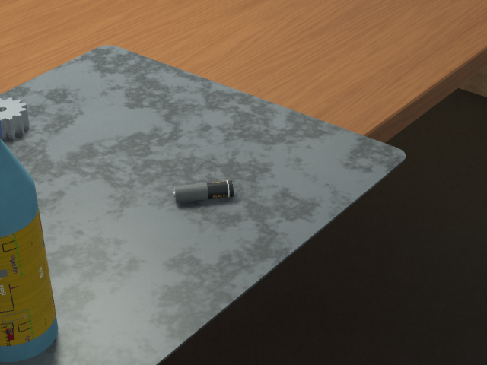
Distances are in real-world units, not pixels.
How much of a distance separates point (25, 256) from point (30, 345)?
0.07 m

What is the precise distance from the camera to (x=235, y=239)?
78.3 cm

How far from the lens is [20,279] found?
635mm

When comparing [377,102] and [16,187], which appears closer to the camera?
[16,187]

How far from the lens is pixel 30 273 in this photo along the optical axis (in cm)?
63.9

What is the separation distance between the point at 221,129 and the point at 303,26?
0.26 meters

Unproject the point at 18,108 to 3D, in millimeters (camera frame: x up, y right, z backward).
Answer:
(71, -216, -927)

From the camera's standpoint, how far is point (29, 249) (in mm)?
630

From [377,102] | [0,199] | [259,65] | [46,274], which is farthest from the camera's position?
[259,65]

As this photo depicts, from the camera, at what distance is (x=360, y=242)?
178.3cm

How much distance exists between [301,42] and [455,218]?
851 millimetres

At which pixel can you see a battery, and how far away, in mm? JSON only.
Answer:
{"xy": [203, 191], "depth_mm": 822}

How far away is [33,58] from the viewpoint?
107.2cm

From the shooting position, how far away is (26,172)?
624 millimetres

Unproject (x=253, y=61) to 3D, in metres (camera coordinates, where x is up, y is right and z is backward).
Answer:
(0.133, 0.011, -1.057)

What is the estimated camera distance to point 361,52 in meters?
1.07

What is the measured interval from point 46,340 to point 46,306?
0.091 ft

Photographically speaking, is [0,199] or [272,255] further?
[272,255]
